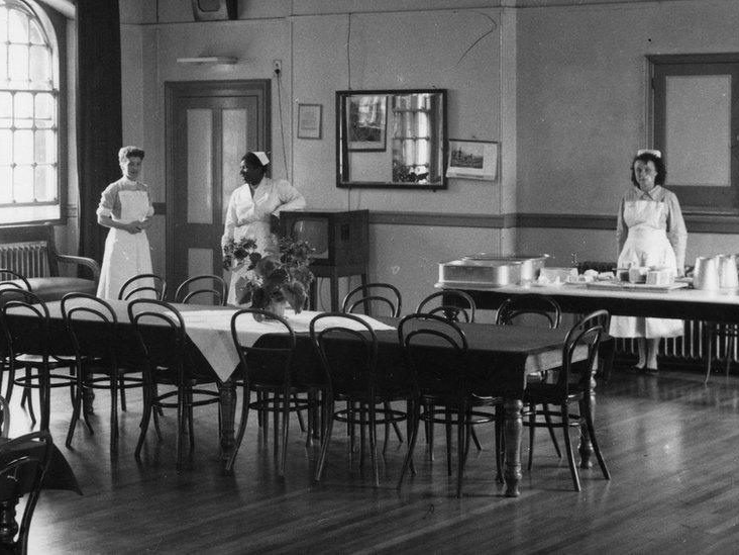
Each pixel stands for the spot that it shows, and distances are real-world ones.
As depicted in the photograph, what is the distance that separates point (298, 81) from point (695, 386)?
4.33 metres

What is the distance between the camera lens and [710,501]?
6458 mm

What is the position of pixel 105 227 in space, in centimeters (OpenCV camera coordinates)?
(-235, -44, 1268)

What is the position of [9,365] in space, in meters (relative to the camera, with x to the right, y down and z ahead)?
(-1.98, 0.48, 7.80)

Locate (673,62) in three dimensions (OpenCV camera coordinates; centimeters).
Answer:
(223, -157, 1053)

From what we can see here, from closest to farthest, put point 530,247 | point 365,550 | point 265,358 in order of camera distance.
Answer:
1. point 365,550
2. point 265,358
3. point 530,247

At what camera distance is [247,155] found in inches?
416

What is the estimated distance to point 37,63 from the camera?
12.4 metres

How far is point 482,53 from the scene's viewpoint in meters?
11.2

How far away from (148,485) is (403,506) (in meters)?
1.25

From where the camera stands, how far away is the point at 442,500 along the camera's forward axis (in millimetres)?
6499

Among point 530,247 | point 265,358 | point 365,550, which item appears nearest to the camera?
point 365,550

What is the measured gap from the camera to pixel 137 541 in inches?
225

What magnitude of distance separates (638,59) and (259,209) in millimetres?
3026

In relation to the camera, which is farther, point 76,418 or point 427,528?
point 76,418

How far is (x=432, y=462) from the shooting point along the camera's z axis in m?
7.27

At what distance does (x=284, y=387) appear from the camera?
277 inches

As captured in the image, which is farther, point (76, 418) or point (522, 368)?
point (76, 418)

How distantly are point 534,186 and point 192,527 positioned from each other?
589 cm

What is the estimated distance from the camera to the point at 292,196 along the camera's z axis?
1074 centimetres

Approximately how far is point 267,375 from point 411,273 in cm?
460

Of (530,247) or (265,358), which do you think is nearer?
(265,358)

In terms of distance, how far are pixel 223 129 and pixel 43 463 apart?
842cm
